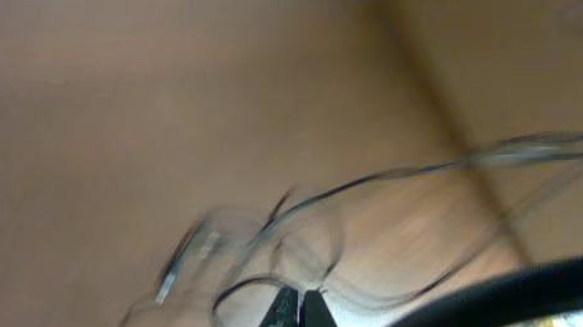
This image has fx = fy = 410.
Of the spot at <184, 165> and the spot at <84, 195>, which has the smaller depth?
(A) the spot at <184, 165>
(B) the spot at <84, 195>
B
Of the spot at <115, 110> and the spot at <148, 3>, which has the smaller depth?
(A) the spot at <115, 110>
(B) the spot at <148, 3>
A
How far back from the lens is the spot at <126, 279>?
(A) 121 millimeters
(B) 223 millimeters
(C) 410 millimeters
C
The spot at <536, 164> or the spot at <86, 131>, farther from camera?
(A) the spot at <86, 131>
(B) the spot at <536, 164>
B
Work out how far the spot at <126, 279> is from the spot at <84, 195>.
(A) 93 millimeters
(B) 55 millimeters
A
